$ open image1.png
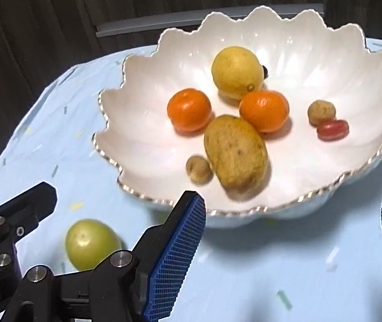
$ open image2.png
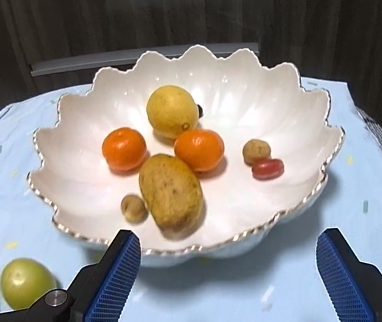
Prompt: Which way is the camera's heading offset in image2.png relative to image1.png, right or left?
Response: right

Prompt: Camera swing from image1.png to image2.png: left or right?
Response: right

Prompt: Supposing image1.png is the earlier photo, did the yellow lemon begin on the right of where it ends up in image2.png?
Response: yes

